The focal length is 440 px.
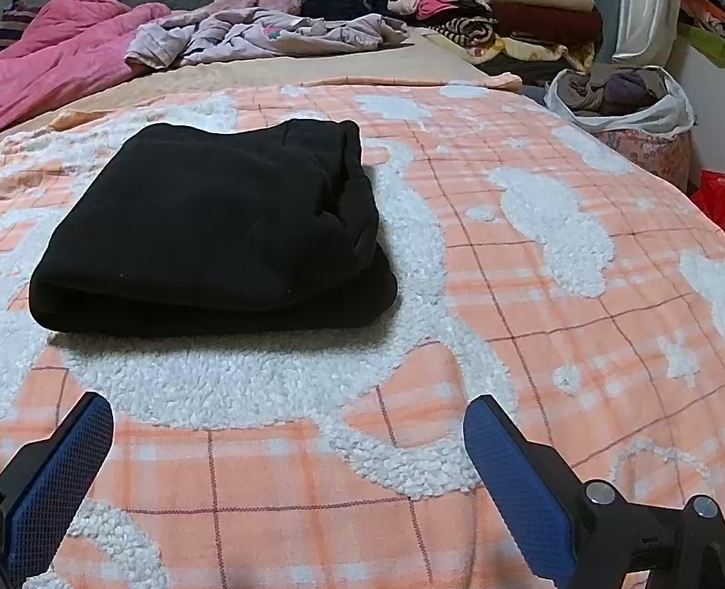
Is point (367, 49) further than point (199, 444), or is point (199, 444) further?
point (367, 49)

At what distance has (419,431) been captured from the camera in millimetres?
183

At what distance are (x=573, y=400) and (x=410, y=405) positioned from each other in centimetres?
8.4

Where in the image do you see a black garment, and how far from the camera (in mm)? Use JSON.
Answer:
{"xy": [221, 231], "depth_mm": 217}

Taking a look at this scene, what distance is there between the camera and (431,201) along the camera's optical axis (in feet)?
1.078

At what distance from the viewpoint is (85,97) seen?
0.773 m

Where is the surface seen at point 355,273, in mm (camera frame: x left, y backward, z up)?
(3, -206, 10)

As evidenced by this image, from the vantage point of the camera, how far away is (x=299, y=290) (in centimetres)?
20.5

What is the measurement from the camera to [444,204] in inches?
12.68

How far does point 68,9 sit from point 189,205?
6.027ft

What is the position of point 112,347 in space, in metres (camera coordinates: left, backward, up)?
(0.133, -0.207, -0.030)

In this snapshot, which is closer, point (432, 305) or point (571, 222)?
point (432, 305)

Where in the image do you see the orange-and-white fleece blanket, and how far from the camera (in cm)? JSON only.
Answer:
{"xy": [542, 310], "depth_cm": 24.0}

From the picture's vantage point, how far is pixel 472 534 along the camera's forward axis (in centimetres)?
15.1

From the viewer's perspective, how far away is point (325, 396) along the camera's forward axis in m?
0.197

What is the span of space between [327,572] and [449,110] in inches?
21.77

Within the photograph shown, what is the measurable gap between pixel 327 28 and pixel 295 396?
3.346 ft

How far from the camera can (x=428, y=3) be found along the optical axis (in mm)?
1381

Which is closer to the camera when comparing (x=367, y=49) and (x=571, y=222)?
(x=571, y=222)
